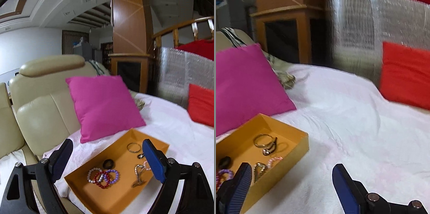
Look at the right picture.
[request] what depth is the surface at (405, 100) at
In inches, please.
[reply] 31.2 inches
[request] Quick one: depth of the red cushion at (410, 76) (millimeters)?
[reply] 810 millimeters
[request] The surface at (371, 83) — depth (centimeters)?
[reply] 77.8 centimeters
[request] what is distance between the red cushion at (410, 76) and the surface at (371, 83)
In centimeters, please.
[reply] 27.7 centimeters
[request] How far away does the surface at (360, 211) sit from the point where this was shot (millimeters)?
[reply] 67 millimeters
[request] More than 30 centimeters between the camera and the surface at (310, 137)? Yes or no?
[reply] yes
